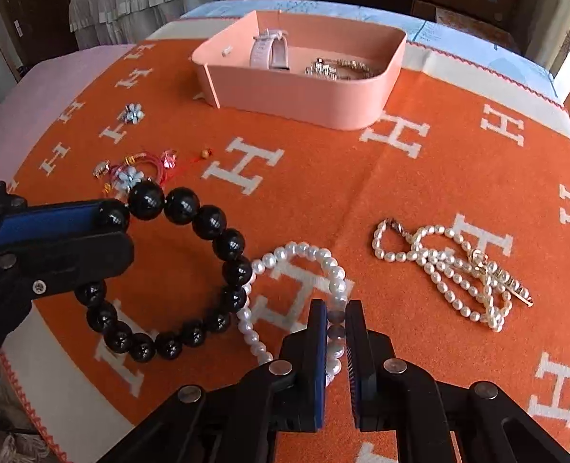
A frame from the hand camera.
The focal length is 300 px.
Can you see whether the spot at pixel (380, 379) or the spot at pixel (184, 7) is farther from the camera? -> The spot at pixel (184, 7)
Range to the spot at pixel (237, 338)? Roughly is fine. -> 15 cm
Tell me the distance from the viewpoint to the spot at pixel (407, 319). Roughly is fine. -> 14 cm
